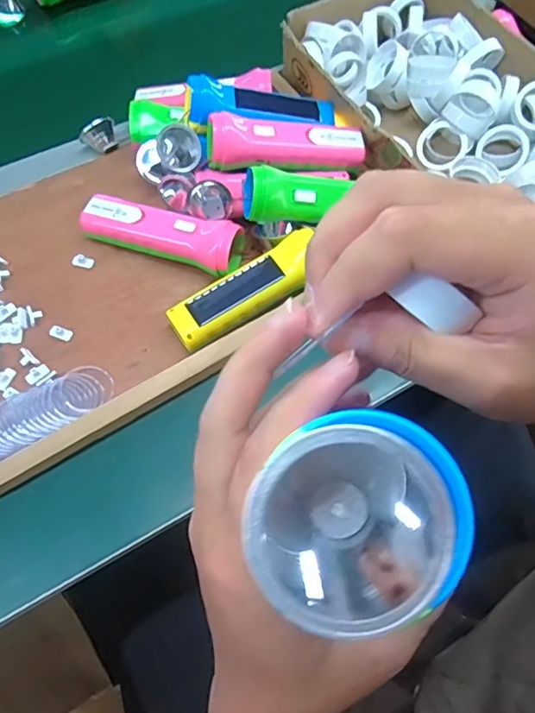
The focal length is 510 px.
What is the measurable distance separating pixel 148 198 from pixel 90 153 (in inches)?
4.06

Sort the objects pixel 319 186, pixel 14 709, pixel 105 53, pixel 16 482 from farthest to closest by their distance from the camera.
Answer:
1. pixel 105 53
2. pixel 14 709
3. pixel 319 186
4. pixel 16 482

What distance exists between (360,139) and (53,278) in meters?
0.33

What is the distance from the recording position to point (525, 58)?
0.58m

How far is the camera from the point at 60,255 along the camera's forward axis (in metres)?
0.50

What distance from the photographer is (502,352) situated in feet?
0.53

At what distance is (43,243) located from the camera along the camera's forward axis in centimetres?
50.9

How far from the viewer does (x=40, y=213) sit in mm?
526

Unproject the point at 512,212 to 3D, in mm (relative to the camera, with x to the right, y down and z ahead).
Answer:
(71, -42, 148)

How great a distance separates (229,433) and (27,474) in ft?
1.02

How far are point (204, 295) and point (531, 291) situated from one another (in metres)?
0.34

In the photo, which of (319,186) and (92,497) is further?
(319,186)

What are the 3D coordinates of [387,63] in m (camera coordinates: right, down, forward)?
(0.137, -0.336, 0.580)

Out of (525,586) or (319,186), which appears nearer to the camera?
(525,586)

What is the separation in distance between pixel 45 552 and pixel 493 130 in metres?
0.60

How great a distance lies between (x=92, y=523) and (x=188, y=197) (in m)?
0.31

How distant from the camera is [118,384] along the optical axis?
45.0cm

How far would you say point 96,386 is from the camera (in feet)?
1.47

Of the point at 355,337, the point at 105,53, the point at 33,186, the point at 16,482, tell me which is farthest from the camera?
the point at 105,53

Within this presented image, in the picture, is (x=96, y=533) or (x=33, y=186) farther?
(x=33, y=186)

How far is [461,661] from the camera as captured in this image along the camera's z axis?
1.038ft

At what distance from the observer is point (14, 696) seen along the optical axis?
2.352ft

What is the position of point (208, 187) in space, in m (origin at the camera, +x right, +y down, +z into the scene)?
(-0.057, -0.164, 0.491)
